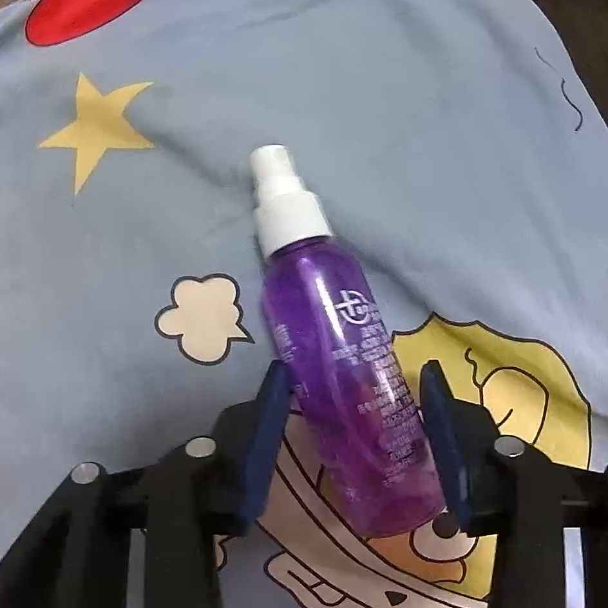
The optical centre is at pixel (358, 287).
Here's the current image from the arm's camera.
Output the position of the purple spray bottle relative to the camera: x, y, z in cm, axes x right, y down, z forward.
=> (-0.4, 2.4, 10.5)
